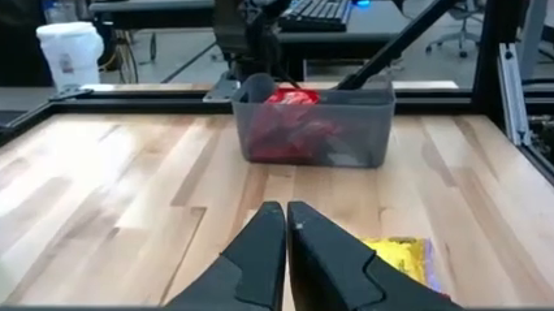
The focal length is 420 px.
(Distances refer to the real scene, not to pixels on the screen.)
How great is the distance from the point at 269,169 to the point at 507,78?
0.357 meters

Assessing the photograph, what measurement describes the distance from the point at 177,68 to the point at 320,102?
370.9cm

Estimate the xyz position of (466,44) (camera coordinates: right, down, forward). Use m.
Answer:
(1.842, -1.083, 4.214)

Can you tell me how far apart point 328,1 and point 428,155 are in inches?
33.74

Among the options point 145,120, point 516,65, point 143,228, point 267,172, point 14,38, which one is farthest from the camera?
point 14,38

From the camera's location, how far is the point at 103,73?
3.720 m

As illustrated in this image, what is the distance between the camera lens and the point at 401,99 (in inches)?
26.96

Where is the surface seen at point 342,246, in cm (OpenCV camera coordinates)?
(1.2, 1.7, 8.0)

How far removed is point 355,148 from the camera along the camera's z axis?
19.94 inches

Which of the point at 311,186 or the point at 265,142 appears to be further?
the point at 265,142

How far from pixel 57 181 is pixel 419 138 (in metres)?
0.476

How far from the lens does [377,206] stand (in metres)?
0.440

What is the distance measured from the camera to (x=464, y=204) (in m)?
0.439

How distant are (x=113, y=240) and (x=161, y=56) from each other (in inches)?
172.31

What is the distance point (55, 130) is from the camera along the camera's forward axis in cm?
65.4

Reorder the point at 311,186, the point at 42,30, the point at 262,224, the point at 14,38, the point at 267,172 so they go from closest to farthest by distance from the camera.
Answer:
the point at 262,224, the point at 311,186, the point at 267,172, the point at 42,30, the point at 14,38

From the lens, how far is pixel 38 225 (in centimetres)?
41.9

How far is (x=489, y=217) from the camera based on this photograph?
1.367 ft

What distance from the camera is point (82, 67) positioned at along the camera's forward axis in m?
3.464

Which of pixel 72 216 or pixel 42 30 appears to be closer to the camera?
pixel 72 216

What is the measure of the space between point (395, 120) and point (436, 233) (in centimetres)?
28.4

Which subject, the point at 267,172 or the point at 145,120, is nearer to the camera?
the point at 267,172

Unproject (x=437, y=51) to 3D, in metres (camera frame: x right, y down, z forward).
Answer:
(1.498, -0.978, 4.030)
